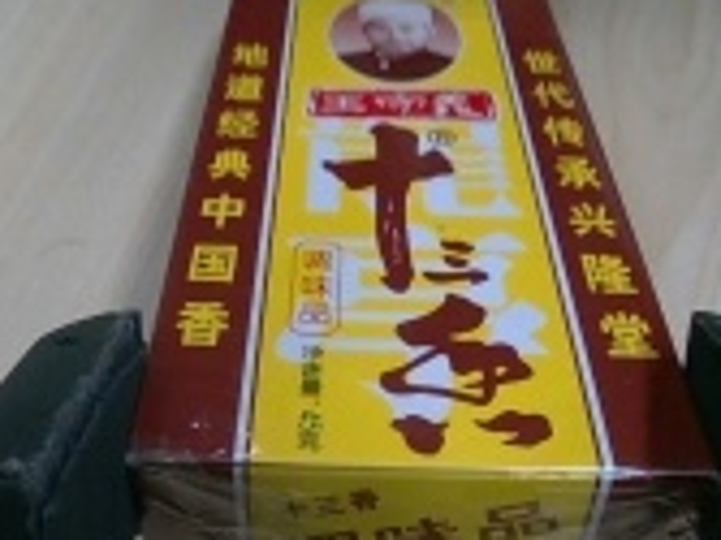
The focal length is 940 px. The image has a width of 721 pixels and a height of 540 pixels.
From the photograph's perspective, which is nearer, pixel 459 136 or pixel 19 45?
pixel 459 136

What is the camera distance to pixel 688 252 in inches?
7.05

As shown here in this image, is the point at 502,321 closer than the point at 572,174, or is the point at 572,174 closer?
the point at 502,321

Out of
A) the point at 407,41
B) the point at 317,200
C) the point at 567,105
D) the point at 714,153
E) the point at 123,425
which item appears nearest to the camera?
the point at 123,425

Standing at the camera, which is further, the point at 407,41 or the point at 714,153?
the point at 714,153

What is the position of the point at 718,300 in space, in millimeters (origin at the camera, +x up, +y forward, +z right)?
(-6, 173, 66)

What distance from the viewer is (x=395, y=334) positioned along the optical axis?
0.091m

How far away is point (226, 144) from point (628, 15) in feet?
0.423

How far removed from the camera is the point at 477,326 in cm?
9.3

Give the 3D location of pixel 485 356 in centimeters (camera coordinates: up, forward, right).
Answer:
(-0.8, 8.9, 1.2)

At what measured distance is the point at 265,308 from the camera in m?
0.094

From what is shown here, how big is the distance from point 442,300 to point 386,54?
0.228 feet

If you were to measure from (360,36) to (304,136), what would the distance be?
4.0cm

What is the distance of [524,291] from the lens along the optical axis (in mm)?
96

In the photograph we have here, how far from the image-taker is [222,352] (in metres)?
0.090

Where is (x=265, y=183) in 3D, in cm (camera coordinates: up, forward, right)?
(1.0, 11.3, -1.1)

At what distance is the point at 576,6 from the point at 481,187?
0.119 m

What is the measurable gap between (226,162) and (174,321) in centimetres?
3.1

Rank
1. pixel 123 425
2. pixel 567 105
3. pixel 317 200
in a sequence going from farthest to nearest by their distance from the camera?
pixel 567 105, pixel 317 200, pixel 123 425

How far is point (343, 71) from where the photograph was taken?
146mm

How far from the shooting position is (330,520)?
3.29 inches

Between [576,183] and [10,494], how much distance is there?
0.076 meters

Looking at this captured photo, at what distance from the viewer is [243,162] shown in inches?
4.64
